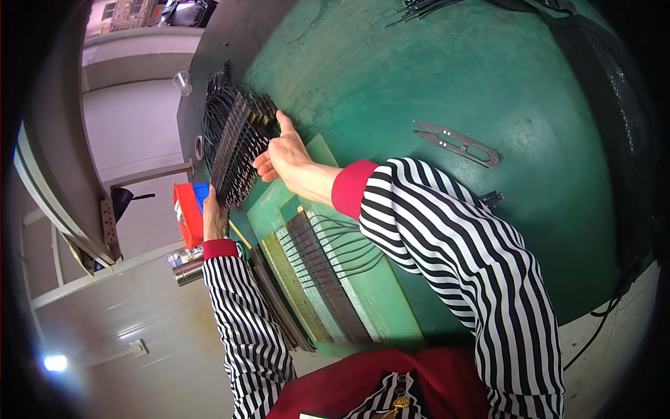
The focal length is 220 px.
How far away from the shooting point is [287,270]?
422 millimetres

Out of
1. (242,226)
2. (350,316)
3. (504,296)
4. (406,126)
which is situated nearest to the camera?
(504,296)

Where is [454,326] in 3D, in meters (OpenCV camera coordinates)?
(0.160, 0.160, 0.236)

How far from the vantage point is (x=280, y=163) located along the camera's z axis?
0.834 feet

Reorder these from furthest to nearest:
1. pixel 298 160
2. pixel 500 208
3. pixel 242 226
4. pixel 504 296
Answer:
pixel 242 226 > pixel 298 160 > pixel 500 208 > pixel 504 296

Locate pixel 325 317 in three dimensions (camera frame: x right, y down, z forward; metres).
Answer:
(-0.028, 0.210, 0.390)

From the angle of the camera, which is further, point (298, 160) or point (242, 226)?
point (242, 226)

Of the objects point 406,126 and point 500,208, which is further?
point 406,126

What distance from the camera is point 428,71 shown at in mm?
188

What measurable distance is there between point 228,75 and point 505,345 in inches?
27.68

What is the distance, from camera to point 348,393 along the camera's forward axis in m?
0.19

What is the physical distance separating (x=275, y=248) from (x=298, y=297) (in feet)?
0.37

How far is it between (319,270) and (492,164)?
30.9 cm

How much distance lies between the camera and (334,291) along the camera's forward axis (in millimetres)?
354

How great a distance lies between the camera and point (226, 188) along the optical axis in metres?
0.43

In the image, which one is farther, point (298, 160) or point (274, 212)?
point (274, 212)

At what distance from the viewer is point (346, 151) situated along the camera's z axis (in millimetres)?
282

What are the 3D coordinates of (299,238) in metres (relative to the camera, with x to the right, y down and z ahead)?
(-0.071, 0.048, 0.378)

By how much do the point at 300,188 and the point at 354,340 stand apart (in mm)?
296

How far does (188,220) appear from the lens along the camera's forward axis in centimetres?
52.1

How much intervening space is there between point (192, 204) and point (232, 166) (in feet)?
0.97

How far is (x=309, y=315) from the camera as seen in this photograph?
0.42 metres

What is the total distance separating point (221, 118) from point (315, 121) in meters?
0.23
